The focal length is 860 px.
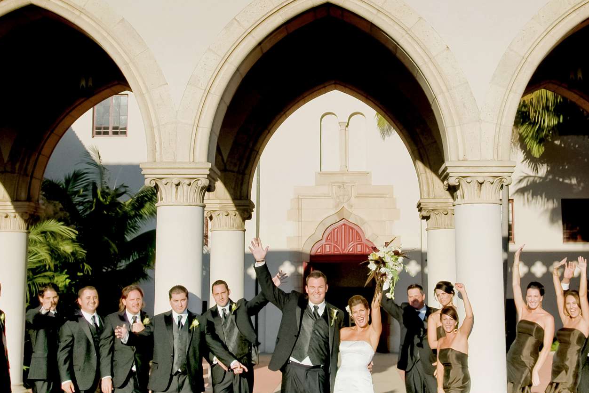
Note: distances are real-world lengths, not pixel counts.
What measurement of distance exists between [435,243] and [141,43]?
5698mm

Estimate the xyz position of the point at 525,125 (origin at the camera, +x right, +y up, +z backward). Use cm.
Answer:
(536, 163, -1949)

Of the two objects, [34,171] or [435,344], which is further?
[34,171]

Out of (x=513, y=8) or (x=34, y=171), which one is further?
(x=34, y=171)

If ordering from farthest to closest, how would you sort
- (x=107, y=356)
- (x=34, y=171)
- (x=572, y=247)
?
(x=572, y=247), (x=34, y=171), (x=107, y=356)

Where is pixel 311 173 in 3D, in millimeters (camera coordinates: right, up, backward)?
(464, 615, -22695)

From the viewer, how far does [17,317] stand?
1192 centimetres

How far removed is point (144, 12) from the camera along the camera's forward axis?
894cm

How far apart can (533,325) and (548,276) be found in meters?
13.4

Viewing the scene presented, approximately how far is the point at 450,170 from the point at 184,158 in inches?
106

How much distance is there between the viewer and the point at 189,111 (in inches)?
345

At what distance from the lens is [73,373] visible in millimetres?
7668

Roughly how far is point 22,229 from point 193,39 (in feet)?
15.8

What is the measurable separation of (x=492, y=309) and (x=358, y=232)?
14.0 metres

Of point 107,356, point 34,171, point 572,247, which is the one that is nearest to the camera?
point 107,356

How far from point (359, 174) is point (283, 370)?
15.6 metres

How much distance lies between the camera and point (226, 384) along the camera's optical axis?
27.2ft

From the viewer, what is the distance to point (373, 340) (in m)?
7.09

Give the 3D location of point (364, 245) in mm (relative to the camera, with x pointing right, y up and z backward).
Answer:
(1849, -1288, -22428)

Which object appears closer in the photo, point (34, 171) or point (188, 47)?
point (188, 47)

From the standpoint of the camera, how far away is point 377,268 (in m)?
12.7

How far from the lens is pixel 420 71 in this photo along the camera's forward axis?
28.8 ft

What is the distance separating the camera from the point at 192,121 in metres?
8.76
